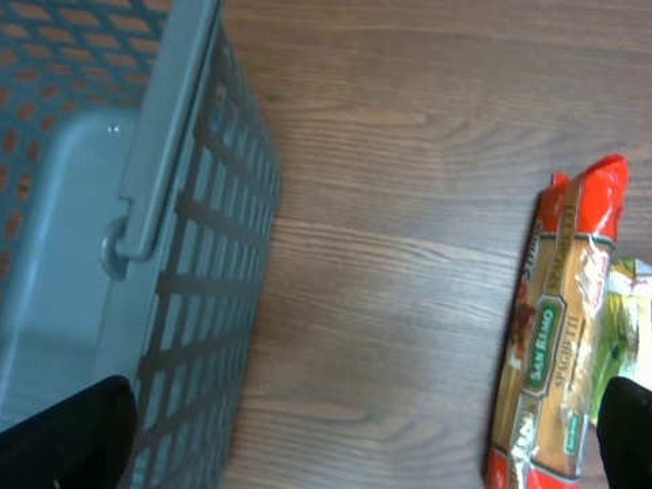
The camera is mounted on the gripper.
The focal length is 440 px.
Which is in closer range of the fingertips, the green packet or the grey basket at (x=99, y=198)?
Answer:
the green packet
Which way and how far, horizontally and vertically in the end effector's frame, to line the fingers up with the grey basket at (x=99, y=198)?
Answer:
26.2 cm left / 7.9 cm down
